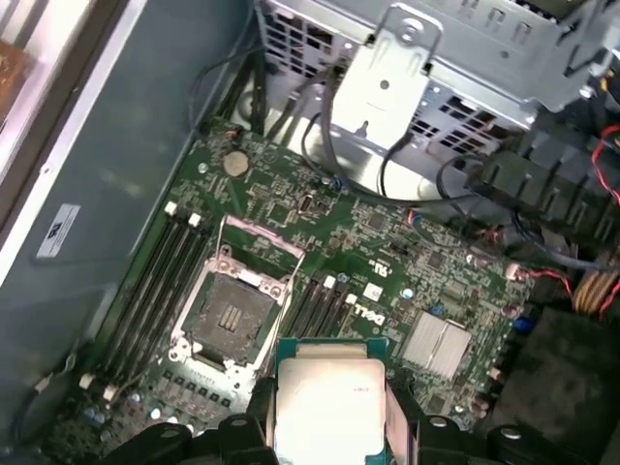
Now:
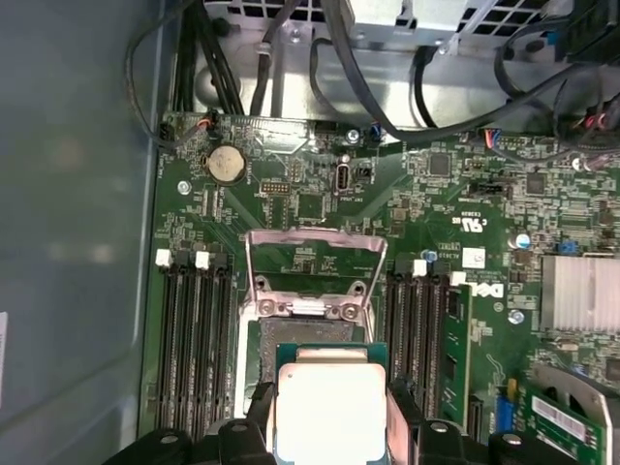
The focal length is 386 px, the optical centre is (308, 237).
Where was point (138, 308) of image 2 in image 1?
[141, 233]
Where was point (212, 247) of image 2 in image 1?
[205, 214]
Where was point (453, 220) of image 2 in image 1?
[370, 261]
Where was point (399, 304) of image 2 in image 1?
[310, 301]
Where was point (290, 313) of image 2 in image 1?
[237, 277]
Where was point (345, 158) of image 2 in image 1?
[313, 192]
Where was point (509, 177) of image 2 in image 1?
[419, 249]
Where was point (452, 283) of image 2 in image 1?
[346, 300]
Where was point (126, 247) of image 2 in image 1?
[150, 192]
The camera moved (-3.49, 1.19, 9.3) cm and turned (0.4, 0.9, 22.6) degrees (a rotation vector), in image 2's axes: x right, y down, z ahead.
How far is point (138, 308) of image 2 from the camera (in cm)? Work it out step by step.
Same point in image 1: (141, 233)
Lens distortion: small
Without the rotation = (141, 233) rotated by (-0.4, -0.9, -22.6) degrees = (146, 302)
Parallax in x = 146 - 138 = 8 px, too small to triangulate
Depth: about 20.8 cm
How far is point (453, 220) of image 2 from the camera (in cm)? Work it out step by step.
Same point in image 1: (370, 261)
Lens distortion: small
Without the rotation = (370, 261) rotated by (-0.4, -0.9, -22.6) degrees = (369, 239)
Parallax in x = 369 - 453 = -84 px
Pixels from centre = 369 - 308 = 61 px
Depth = (focal length * move right - pixels from centre * move ahead) / parallax = (386 * (-3.49) - 61 * 9.3) / (-84) = (-1347.14 - 567.3) / (-84) = -1914.44 / (-84) = 22.8 cm
